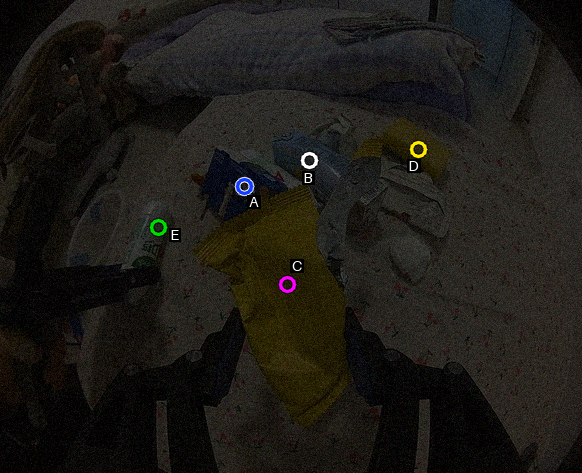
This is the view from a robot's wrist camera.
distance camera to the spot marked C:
4.2 in
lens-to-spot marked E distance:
8.4 in
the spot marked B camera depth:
7.4 in
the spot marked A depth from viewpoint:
7.4 in
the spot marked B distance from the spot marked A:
2.5 in
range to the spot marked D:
8.3 in
